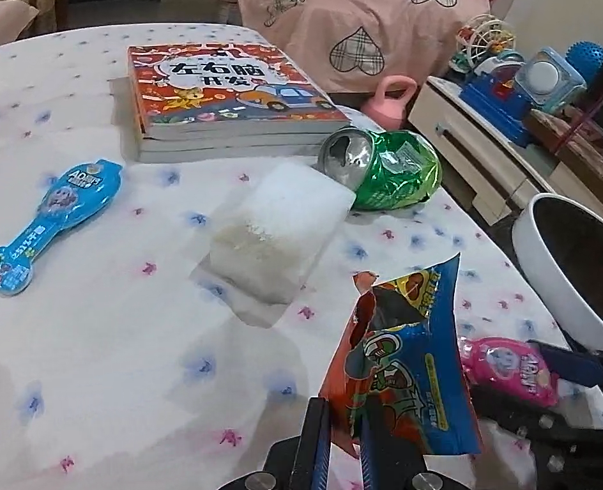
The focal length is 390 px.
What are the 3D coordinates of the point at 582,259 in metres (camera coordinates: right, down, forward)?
(0.308, 0.005, 0.355)

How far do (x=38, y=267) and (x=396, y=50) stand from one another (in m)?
1.418

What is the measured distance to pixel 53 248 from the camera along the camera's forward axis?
18.1 centimetres

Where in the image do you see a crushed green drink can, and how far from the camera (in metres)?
[388, 167], 0.255 metres

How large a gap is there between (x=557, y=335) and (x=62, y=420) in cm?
28.4

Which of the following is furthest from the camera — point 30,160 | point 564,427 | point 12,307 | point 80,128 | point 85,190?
point 80,128

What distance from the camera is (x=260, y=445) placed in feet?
0.455

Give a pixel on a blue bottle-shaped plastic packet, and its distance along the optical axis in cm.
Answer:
[46,227], 18.1 cm

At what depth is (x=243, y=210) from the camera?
0.194 m

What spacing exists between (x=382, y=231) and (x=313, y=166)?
0.073m

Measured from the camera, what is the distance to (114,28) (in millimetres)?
447

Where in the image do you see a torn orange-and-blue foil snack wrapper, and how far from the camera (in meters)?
(402, 361), 0.097 meters

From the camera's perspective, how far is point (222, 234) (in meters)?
0.183

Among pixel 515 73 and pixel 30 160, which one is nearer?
pixel 30 160

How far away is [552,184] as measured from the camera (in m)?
0.910

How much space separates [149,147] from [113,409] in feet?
0.549

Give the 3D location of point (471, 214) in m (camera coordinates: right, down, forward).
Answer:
(0.535, -0.108, 1.172)

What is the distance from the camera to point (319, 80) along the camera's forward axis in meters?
1.324

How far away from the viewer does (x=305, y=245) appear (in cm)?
18.6
